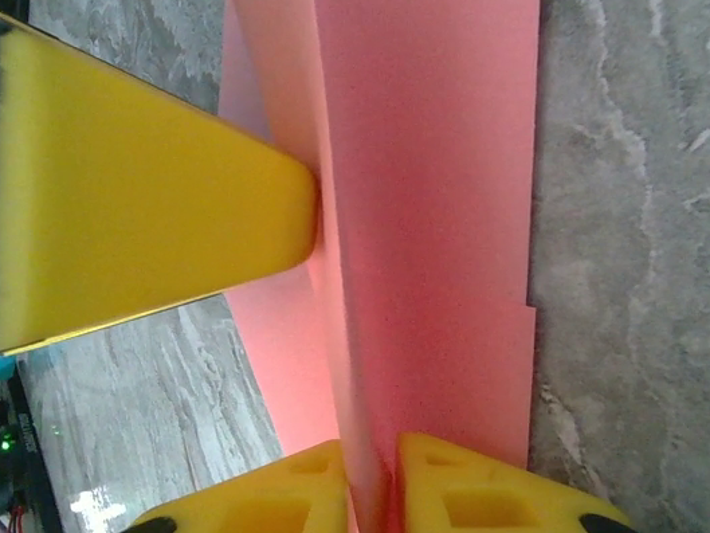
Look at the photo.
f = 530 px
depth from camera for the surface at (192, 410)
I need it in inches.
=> 7.1in
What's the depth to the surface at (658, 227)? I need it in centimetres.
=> 6.6cm
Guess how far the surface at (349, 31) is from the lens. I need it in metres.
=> 0.105m
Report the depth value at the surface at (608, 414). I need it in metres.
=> 0.071m
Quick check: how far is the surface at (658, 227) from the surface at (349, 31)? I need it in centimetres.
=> 7.0cm
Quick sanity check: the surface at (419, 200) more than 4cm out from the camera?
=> yep
